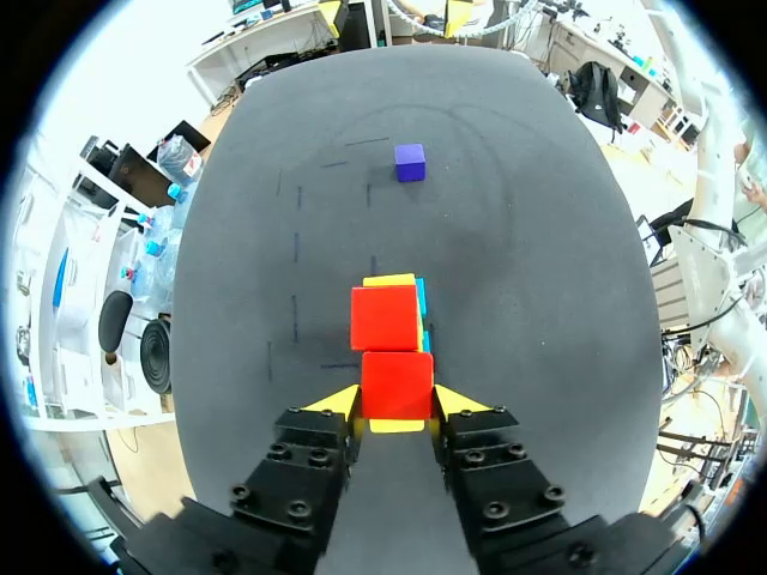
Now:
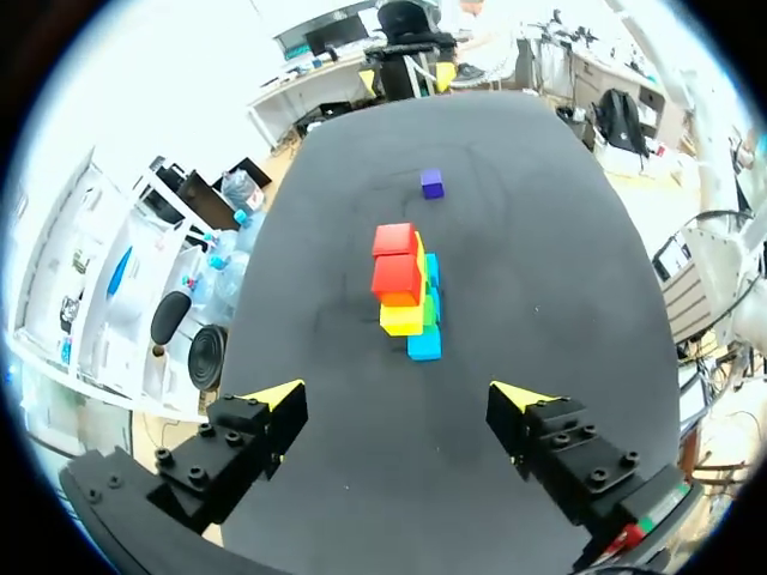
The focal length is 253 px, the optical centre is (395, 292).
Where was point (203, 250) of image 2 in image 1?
[139, 232]
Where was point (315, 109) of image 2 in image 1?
[260, 62]
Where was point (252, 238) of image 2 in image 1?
[188, 214]
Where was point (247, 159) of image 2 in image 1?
[184, 123]
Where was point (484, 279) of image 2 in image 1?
[482, 305]
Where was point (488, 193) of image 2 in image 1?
[481, 179]
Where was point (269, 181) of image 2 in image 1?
[207, 143]
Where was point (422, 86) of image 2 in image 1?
[380, 37]
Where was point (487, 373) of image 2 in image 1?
hidden
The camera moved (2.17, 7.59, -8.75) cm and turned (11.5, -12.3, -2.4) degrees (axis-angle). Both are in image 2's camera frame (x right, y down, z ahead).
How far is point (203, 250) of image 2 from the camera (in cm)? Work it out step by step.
In image 1: (139, 232)
Lens distortion: too large to triangulate
Depth ≈ 120.3 cm
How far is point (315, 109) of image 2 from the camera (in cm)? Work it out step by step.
In image 1: (260, 62)
Lens distortion: too large to triangulate
Depth ≈ 212.7 cm
